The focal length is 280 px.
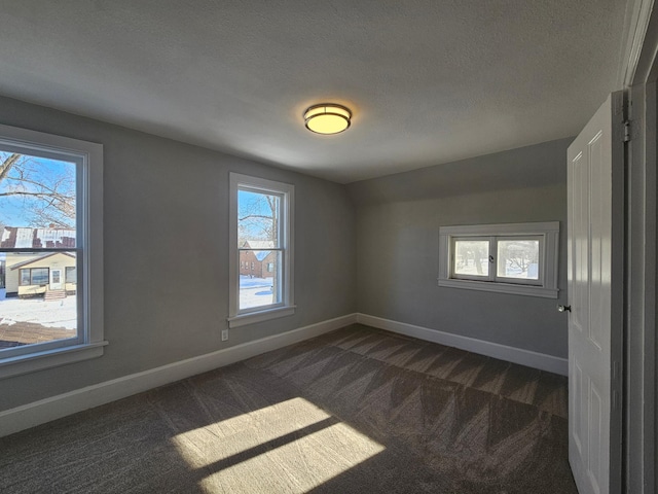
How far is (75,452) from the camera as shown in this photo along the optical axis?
1835 mm

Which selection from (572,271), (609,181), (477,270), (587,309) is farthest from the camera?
(477,270)

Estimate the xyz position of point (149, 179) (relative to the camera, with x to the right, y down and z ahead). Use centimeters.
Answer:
(-167, -63, 262)

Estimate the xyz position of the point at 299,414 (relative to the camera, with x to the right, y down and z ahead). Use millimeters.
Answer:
(-238, 1356, 2281)

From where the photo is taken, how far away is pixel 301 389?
105 inches

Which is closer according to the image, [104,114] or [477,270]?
[104,114]

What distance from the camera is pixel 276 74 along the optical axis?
169 cm

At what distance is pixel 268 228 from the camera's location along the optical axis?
3686 mm

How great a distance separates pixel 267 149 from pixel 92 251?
5.97 ft

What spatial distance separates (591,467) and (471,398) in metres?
1.15

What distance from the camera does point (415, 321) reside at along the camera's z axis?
164 inches

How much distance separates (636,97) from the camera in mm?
1123

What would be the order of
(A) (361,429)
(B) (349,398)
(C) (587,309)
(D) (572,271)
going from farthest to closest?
(B) (349,398) → (A) (361,429) → (D) (572,271) → (C) (587,309)

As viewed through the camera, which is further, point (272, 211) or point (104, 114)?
point (272, 211)

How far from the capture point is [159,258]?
269 centimetres

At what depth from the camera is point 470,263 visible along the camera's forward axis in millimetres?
3783

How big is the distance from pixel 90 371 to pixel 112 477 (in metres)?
1.03

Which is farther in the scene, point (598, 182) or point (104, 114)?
point (104, 114)

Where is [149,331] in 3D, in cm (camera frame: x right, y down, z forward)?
(-168, 80, 263)

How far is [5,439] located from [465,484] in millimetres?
3030

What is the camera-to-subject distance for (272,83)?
179 centimetres

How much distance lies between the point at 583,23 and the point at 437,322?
134 inches

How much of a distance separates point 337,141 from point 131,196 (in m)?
1.96
